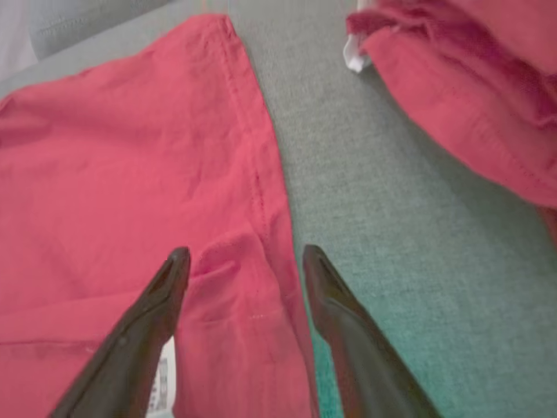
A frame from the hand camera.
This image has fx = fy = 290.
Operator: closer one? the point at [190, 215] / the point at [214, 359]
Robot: The point at [214, 359].
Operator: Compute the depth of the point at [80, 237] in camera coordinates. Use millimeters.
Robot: Around 143 mm.
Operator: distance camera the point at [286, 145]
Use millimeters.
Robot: Around 151 mm.
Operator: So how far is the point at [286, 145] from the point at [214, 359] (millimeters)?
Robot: Around 107 mm.
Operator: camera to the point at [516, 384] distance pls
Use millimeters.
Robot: Around 104 mm.
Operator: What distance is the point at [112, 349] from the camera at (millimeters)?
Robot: Around 60 mm.
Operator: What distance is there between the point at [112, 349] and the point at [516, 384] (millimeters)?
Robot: Around 135 mm.
